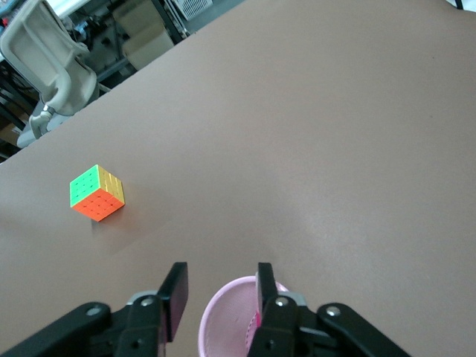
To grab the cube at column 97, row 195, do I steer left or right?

Left

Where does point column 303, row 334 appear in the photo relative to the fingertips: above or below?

Below

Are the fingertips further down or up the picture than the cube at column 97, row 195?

Down

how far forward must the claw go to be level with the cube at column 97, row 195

Approx. 0.297 metres

